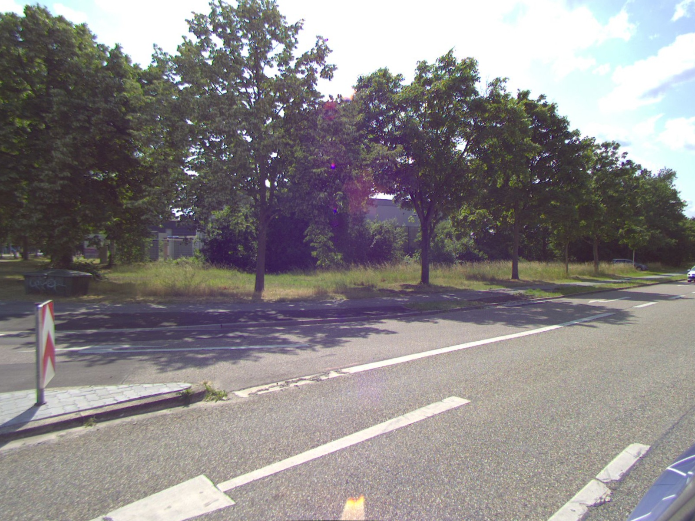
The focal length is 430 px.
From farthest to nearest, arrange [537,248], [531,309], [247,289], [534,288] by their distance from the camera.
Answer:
[537,248] → [534,288] → [247,289] → [531,309]

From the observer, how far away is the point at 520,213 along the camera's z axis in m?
27.2

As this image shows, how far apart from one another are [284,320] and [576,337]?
21.4 feet

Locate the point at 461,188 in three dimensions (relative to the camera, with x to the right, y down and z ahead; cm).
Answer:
(627, -383, 2386)

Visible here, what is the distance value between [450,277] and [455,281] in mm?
4810

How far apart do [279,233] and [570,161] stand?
21.4m

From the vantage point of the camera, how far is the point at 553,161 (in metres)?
27.5

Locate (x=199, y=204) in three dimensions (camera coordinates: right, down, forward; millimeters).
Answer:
(-4962, -1817, 14280)

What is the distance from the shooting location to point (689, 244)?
7524 centimetres

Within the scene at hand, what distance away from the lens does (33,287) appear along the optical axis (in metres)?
13.3

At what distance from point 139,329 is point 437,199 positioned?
17.2 m

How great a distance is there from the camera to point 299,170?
49.3 feet

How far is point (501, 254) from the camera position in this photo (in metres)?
49.1

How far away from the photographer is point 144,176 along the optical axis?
17.9 metres

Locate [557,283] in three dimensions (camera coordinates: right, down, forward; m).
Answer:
(13.19, 1.41, 27.48)

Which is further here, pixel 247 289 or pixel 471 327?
pixel 247 289

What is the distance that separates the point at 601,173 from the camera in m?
41.9

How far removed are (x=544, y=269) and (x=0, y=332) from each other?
35.2 meters

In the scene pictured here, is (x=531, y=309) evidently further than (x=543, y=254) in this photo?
No

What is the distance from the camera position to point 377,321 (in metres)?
11.4

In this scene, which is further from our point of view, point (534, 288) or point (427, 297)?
point (534, 288)

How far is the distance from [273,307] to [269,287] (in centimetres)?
635

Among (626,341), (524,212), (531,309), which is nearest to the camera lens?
(626,341)
